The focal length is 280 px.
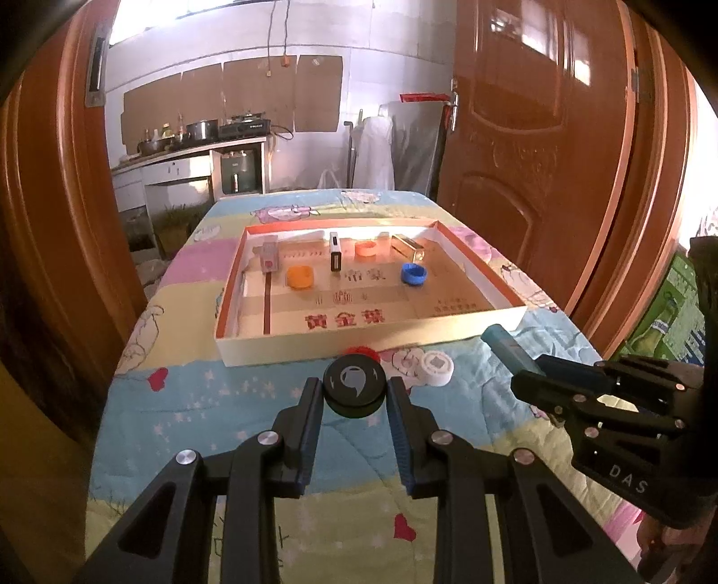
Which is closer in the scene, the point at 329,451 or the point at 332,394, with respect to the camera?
the point at 332,394

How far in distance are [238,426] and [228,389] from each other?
3.4 cm

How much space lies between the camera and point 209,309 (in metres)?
0.26

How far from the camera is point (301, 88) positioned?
1493 mm

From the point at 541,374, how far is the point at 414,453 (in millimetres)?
120

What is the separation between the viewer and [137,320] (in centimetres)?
24.1

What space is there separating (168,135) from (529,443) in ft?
7.96

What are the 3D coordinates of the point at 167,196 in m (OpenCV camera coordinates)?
(-1.337, -0.828, 1.485)

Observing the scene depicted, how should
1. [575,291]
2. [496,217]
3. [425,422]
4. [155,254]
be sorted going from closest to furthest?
[425,422] → [575,291] → [496,217] → [155,254]

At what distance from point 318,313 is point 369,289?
6.7 cm

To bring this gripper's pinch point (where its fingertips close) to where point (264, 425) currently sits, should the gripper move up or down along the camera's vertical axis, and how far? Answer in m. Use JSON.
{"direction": "down", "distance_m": 0.043}

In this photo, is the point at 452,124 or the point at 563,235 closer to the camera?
the point at 563,235

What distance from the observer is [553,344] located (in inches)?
9.95

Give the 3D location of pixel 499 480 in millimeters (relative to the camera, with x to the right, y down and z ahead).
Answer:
(42, 48, 62)

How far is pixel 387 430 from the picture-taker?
181mm

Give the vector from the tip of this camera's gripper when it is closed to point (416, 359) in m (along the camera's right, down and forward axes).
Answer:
(0.052, 0.004, 0.102)

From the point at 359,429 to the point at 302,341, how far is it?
7.9cm

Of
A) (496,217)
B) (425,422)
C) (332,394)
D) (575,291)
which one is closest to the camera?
(425,422)

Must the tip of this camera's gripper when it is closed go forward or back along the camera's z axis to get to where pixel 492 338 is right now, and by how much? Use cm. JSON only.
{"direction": "forward", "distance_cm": 3.1}

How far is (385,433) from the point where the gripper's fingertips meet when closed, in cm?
7.1

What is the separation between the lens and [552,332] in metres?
0.27

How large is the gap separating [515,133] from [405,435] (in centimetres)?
88.9

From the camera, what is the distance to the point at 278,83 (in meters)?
1.42

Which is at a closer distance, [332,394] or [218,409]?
[332,394]

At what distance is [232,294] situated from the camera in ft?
0.84

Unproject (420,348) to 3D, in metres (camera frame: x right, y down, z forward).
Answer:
(0.058, 0.031, 0.241)

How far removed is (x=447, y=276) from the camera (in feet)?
1.10
